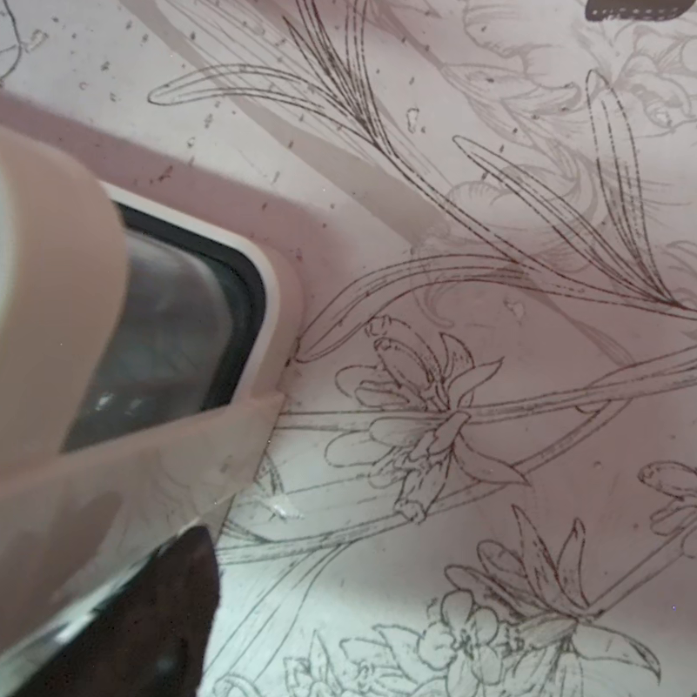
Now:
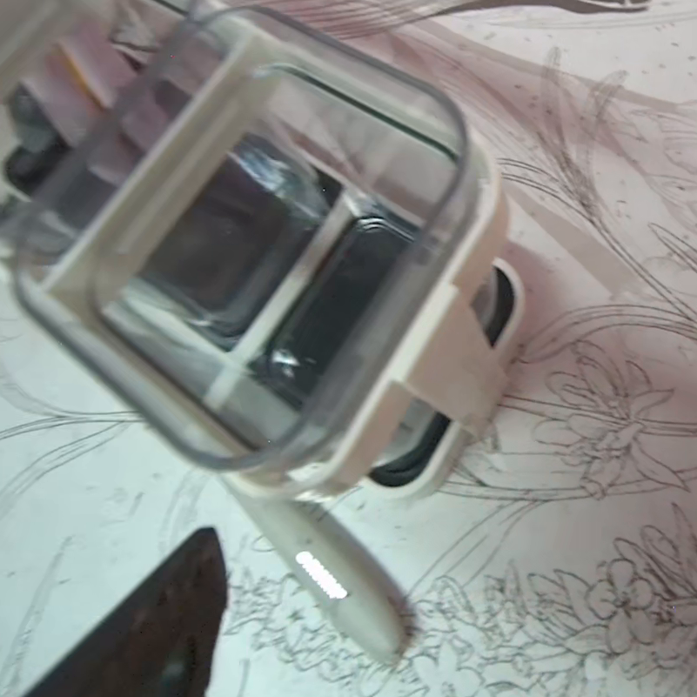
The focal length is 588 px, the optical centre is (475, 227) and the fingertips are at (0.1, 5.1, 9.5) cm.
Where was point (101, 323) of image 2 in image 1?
out of view
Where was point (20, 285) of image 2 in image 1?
out of view
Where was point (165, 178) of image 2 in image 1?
out of view
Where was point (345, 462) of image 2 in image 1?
out of view
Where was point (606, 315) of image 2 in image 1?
[408, 275]
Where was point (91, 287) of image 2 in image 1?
out of view
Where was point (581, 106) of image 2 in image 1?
out of view
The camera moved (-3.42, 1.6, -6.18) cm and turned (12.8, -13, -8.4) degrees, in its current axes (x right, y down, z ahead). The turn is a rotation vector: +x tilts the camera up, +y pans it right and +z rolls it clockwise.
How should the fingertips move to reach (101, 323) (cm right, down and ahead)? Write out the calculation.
Match in image 1: out of view, so can't triangulate
Depth by eye ~ 12.1 cm
Right of the camera ~ -7.7 cm
Down from the camera ~ 1.8 cm
From the fingertips = (right, down, depth) - fingertips = (-7.7, 1.8, 12.1) - (0.1, 5.1, 9.5) = (-7.8, -3.3, 2.6) cm
Would the fingertips close on that exact spot? no
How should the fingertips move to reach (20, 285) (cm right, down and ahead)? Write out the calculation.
Match in image 1: out of view, so can't triangulate
Depth by eye ~ 12.3 cm
Right of the camera = (x - centre x) * depth / focal length = (20 - 475) * 12.3 / 588 = -9.5 cm
Down from the camera = (y - centre y) * depth / focal length = (285 - 227) * 12.3 / 588 = 1.2 cm
From the fingertips = (right, down, depth) - fingertips = (-9.5, 1.2, 12.3) - (0.1, 5.1, 9.5) = (-9.6, -3.9, 2.8) cm
Would the fingertips close on that exact spot? no
